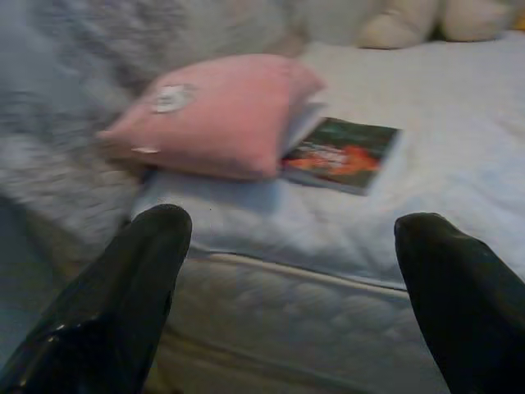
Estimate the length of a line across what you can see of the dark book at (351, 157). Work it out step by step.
Physical size ≈ 14.5 cm
Edge pixels: (292, 147), (385, 163)
Size in the image = √((385 − 292)² + (163 − 147)²) = 94 px
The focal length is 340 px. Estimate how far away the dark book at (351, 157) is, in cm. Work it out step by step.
Depth = focal length × physical size ÷ size in the image = 340 × 14.5 ÷ 94 = 52.4 cm
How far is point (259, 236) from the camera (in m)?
0.46
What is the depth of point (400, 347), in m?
0.45
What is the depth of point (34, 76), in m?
0.45
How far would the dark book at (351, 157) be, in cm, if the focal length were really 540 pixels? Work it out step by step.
Depth = focal length × physical size ÷ size in the image = 540 × 14.5 ÷ 94 = 83.3 cm
